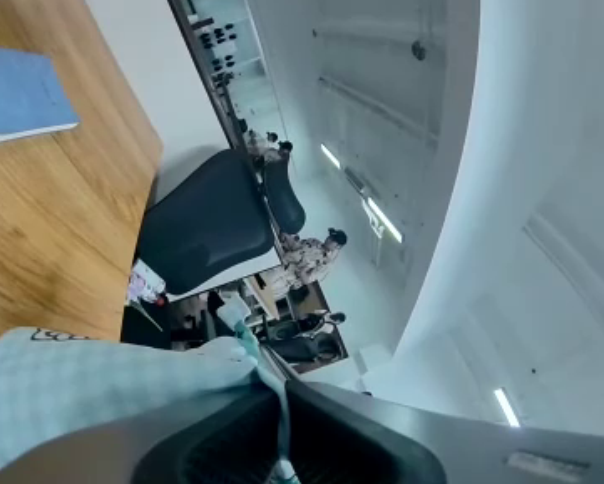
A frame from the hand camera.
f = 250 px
The range from the camera to the point at (420, 359) is 3.7 metres.
Seen from the camera, the point at (77, 156) lies at a depth of 0.3 metres.
The point at (323, 163) appears at a camera distance of 5.7 metres.
From the lens, the point at (141, 82) is about 0.6 metres away.
The depth of the point at (472, 345) is 3.4 metres.
The scene depth at the point at (358, 92) is 4.1 metres.
Between the point at (141, 82) and the point at (358, 92), the distance is 4.4 metres.
